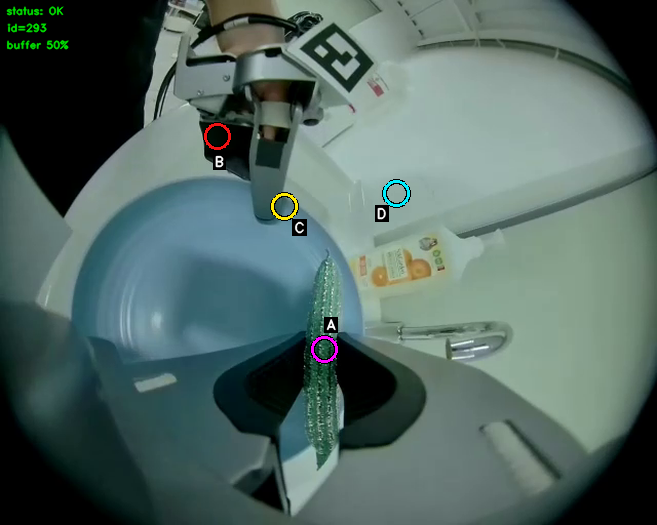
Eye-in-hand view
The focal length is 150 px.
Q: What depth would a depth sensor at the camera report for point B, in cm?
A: approximately 10.7 cm
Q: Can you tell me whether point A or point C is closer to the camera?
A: point A
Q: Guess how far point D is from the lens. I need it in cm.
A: approximately 43.4 cm
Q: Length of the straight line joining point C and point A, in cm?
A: approximately 13.1 cm
